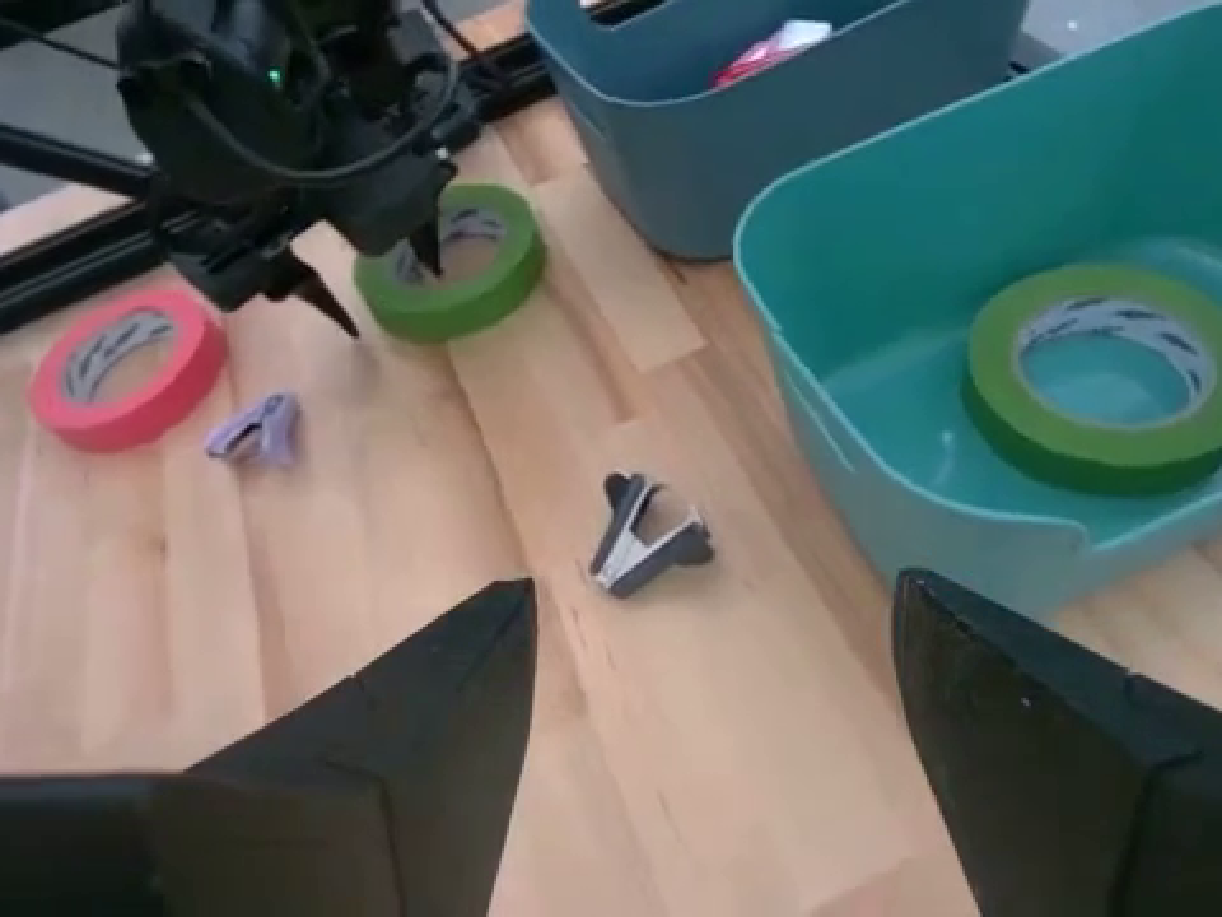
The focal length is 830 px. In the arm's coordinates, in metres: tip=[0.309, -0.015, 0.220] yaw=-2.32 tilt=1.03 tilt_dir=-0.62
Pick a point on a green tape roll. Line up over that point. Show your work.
Green tape roll: at (1129, 459)
Spot straight below the gripper: (814, 905)
Offset right in the picture ≈ 0.149 m
Offset up in the picture ≈ 0.155 m
Picture right, in the arm's axes = (cos(yaw), sin(yaw)) = (cos(-2.32), sin(-2.32)) = (-0.681, -0.732)
Picture up, in the arm's axes = (-sin(yaw), cos(yaw)) = (0.732, -0.681)
Move = offset right × picture right + offset up × picture up = 0.149 × (-0.681, -0.732) + 0.155 × (0.732, -0.681) = (0.012, -0.215) m
Goal = tip + move = (0.309, -0.015) + (0.012, -0.215) = (0.321, -0.230) m
Length of the move = √(0.012² + (-0.215)²) = 0.215 m
Lined up before moving (within 0.02 m)? 0.215 ≥ 0.02, so no
